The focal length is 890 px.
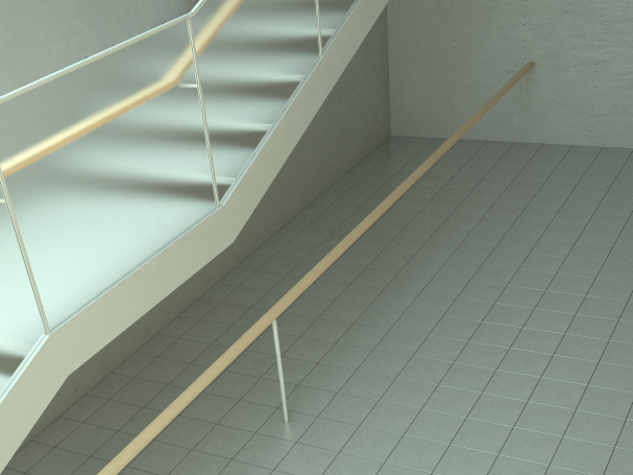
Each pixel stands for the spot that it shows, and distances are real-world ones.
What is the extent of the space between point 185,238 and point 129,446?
1.19m

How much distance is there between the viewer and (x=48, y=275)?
13.4 feet

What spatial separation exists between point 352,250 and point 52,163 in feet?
15.8

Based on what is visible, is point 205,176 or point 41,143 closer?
point 41,143

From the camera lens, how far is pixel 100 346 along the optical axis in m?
4.41

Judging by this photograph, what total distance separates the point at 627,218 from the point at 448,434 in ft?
12.3

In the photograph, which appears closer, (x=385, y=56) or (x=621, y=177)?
(x=621, y=177)

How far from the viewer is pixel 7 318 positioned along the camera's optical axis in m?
3.86

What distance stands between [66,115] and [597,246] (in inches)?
214

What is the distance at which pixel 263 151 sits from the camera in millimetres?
5693

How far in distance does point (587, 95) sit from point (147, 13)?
523 cm

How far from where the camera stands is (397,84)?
11.3m

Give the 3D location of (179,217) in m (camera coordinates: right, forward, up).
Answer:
(-0.74, 4.98, 0.10)

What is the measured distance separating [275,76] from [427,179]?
4564 mm

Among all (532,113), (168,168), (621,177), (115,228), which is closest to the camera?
(115,228)

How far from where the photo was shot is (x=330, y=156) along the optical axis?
10091 mm

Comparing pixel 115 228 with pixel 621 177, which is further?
pixel 621 177

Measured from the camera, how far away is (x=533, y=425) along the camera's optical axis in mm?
5831

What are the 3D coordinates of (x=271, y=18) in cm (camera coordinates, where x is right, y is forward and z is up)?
(-27, 568, 122)

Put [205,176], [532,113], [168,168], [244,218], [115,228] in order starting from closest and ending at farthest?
[115,228] < [168,168] < [205,176] < [244,218] < [532,113]

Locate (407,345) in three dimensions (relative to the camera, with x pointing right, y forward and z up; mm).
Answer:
(705, 6936, -823)

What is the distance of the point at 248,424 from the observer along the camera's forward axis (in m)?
6.12

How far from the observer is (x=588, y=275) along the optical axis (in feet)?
25.3
